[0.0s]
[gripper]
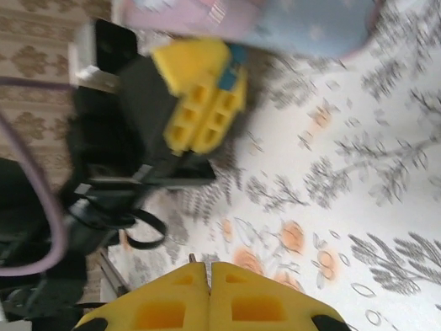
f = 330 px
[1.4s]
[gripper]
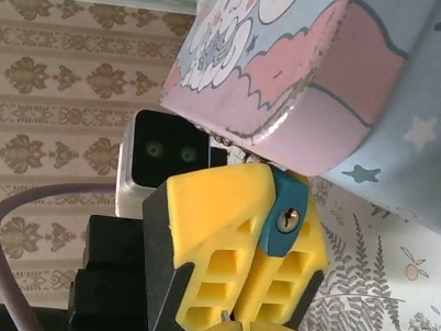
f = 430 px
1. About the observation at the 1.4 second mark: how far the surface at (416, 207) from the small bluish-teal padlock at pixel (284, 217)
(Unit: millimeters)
53
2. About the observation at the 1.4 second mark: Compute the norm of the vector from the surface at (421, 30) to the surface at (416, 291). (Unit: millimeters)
166
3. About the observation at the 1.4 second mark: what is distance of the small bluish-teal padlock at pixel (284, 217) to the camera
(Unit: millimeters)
133
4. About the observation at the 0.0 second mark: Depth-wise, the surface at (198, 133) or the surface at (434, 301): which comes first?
surface at (434, 301)
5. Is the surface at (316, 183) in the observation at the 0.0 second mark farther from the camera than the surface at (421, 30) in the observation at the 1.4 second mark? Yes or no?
Yes.
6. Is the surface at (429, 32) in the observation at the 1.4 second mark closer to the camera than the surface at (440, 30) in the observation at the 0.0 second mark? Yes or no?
Yes.
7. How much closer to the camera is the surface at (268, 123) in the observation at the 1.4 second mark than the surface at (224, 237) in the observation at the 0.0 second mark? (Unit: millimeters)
186
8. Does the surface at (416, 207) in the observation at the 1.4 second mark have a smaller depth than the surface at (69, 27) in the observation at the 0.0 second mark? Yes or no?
Yes.
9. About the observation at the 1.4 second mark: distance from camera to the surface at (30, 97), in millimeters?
766
